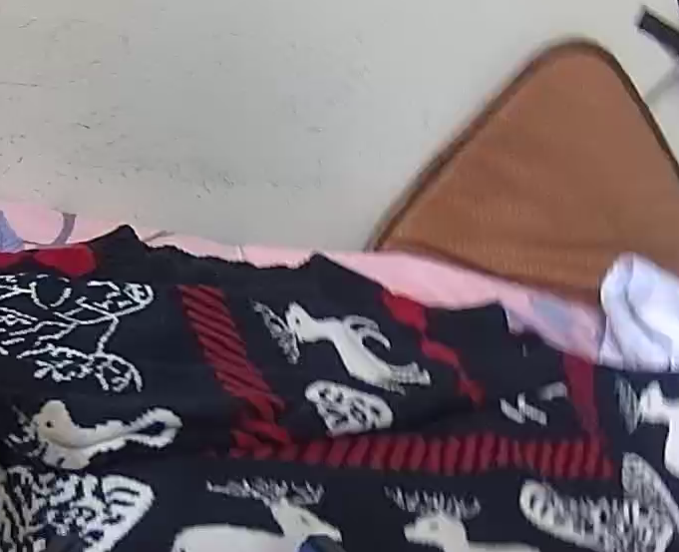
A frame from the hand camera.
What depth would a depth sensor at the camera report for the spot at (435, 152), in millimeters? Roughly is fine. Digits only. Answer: 509
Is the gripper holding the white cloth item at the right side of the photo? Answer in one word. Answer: No
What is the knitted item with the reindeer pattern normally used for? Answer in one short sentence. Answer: It is normally worn to keep warm.
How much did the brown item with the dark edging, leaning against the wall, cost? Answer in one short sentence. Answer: The photo can't show what it cost.
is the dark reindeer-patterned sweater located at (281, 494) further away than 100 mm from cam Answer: yes
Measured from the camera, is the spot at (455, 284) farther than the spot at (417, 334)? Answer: yes
